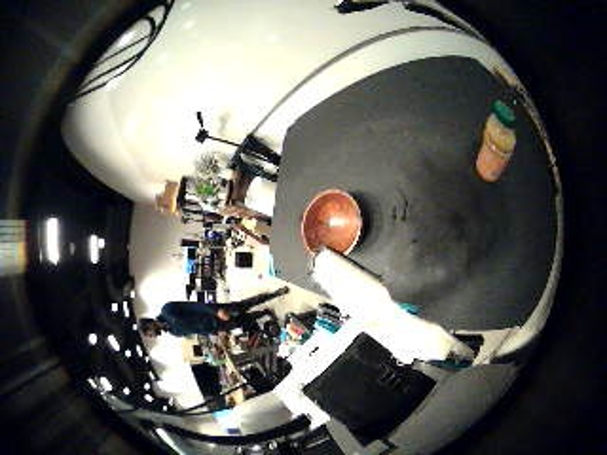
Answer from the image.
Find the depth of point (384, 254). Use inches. Roughly 13.4 inches.
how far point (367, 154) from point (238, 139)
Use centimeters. Approximately 105.5 centimeters.
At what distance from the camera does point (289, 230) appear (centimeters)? Estimated at 64.1 centimeters.
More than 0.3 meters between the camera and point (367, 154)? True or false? true
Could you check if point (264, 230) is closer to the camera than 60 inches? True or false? false
